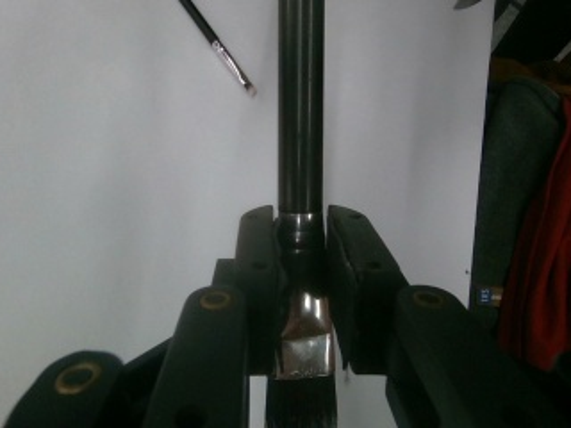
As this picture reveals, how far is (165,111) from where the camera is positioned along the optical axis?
0.203 m

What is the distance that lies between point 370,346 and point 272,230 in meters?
0.031

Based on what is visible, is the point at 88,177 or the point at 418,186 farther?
the point at 418,186

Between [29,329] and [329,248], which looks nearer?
[329,248]

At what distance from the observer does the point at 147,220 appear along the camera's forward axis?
189mm

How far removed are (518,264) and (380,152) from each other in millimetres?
137

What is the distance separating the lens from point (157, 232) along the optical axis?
18.9 cm

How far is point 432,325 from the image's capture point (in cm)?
6.4

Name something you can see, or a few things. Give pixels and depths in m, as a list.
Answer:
- thick black makeup brush (300, 134): 0.082 m

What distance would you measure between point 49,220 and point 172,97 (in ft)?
0.291

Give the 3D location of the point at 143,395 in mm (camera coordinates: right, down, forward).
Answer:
(-23, 29, 61)

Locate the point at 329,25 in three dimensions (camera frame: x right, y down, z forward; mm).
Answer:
(26, -112, 231)

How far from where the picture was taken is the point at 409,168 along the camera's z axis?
0.217 m

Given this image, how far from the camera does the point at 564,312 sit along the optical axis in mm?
241

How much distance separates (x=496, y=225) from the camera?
288 mm

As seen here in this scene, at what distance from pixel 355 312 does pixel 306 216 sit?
0.077ft

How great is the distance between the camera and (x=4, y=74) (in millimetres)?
194

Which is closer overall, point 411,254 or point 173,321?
point 173,321
